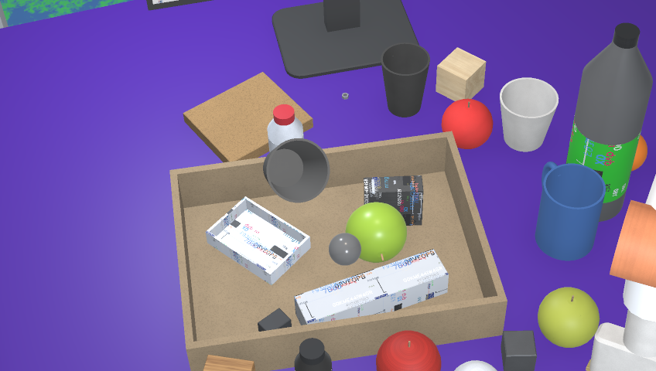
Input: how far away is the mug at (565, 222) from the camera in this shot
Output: 1.49 metres
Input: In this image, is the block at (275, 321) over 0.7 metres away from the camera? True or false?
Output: true
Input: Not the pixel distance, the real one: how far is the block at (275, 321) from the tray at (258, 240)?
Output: 0.15 metres
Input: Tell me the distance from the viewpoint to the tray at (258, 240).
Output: 1.58 metres
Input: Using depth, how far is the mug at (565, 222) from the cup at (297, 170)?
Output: 0.37 metres
